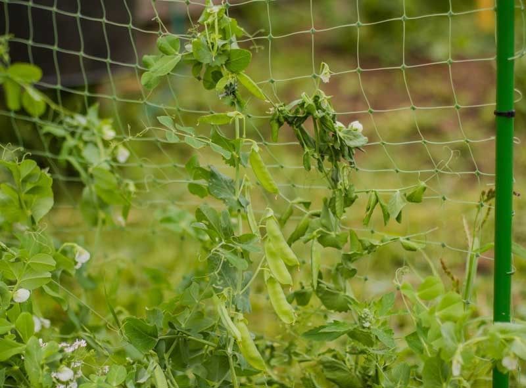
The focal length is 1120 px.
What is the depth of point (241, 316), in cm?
142.3
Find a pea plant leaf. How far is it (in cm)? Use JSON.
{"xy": [140, 334], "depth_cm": 144.8}
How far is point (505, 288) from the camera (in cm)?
150.5
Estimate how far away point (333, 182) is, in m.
1.518
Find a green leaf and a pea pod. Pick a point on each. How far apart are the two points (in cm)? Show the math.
Green leaf: pixel (328, 331), depth ≈ 148.9 cm
Pea pod: pixel (249, 347), depth ≈ 141.9 cm
Difference in the image plane ≈ 10.5 cm
Depth difference = 148.9 - 141.9 = 7.0 cm
Distance = √(difference in the image plane² + depth difference²) = √(10.5² + 7.0²) = 12.6 cm
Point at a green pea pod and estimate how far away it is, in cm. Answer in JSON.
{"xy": [281, 243], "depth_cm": 143.2}
